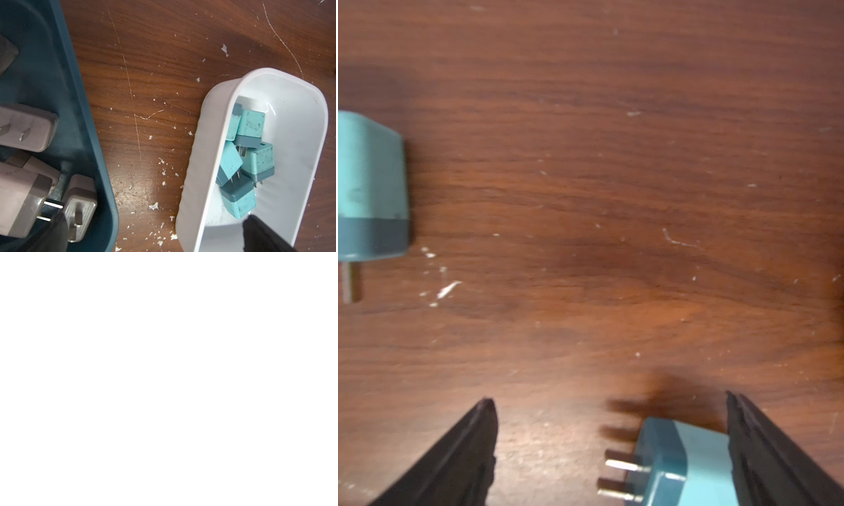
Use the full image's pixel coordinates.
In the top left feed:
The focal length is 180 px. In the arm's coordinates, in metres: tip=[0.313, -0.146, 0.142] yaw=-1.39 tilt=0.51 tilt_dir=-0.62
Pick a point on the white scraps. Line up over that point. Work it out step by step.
White scraps: pixel (224, 49)
Spot straight below the gripper: (113, 142)
Offset right in the image ~ 0.150 m
Offset up in the image ~ 0.105 m
Image right, in the arm's axes = (cos(yaw), sin(yaw)) = (cos(-1.39), sin(-1.39)) = (0.180, -0.984)
Image up, in the arm's axes = (-sin(yaw), cos(yaw)) = (0.984, 0.180)
Move = offset right * image right + offset up * image up = 0.150 * (0.180, -0.984) + 0.105 * (0.984, 0.180) = (0.130, -0.129) m
Target = tip + move = (0.313, -0.146) + (0.130, -0.129) = (0.443, -0.275) m
Length of the move = sqrt(0.130**2 + (-0.129)**2) = 0.183 m
Lined up already (within 0.02 m)? 0.183 >= 0.02, so no
